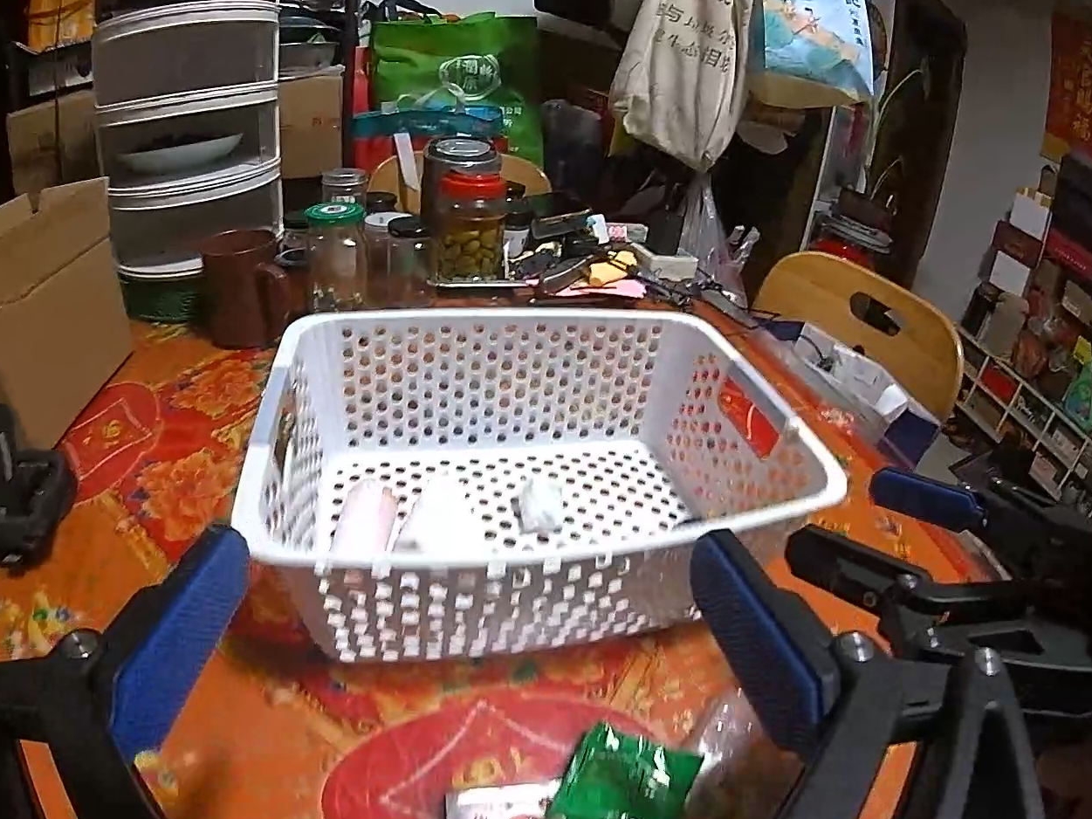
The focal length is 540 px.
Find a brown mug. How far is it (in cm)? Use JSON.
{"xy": [244, 286], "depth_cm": 51.5}
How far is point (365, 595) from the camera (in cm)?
21.1
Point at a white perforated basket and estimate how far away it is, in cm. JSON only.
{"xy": [823, 476], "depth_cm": 24.4}
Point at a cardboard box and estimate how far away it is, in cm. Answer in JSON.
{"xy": [20, 306], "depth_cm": 32.2}
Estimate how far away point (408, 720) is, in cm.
24.4
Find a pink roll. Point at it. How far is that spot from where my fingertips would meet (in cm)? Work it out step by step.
Where the fingertips would meet: pixel (468, 513), depth ~ 13.1 cm
Pink roll: pixel (360, 518), depth ~ 32.5 cm
Forward = object depth - fingertip depth = 32.5 - 13.1 = 19.4 cm
Right of the fingertips ~ -6.8 cm
Down from the fingertips ~ 5.6 cm
Total distance = sqrt(forward**2 + right**2 + down**2) = sqrt(19.4**2 + (-6.8)**2 + 5.6**2) = 21.3 cm
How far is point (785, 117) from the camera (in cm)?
83.3
